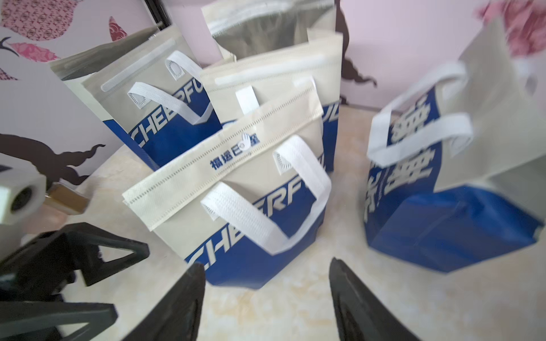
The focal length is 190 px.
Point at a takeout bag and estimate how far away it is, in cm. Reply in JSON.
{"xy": [455, 200], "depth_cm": 18.9}
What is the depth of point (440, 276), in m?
0.294
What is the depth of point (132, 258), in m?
0.216
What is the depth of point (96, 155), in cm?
61.4
